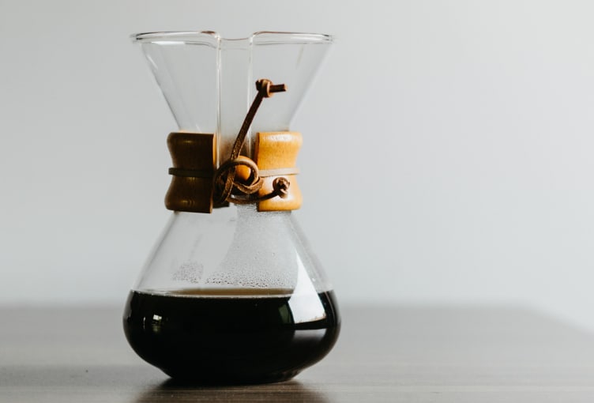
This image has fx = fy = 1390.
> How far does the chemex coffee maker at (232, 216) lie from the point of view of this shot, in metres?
~0.869 m
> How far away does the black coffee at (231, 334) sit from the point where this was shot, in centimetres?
~83.4 cm
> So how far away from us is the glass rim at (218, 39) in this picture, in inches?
~33.8 in
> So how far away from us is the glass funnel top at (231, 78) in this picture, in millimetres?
~864 mm
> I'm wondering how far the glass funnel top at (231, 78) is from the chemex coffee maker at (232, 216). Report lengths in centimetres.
~8.6 cm
